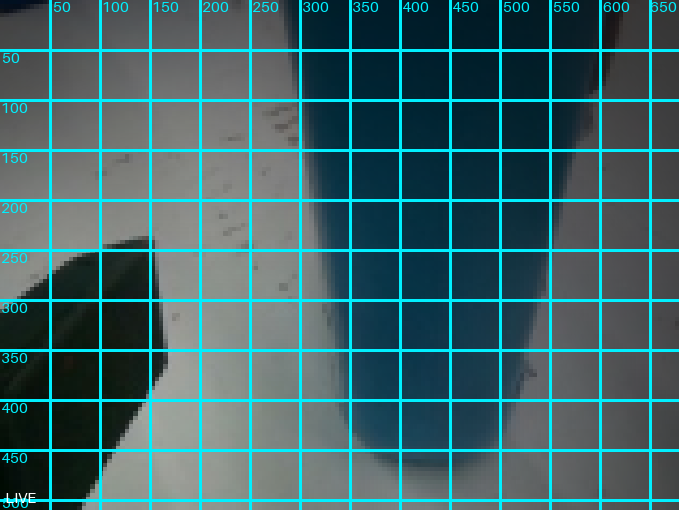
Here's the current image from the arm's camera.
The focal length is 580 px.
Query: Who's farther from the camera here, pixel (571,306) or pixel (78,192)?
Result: Pixel (78,192)
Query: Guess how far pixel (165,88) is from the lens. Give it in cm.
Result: Approximately 33.5 cm
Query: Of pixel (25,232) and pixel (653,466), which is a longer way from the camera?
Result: Pixel (25,232)
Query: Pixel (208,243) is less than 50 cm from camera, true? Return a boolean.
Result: True
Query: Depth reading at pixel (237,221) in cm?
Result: Approximately 25.4 cm
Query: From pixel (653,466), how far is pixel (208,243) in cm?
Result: Approximately 18.1 cm
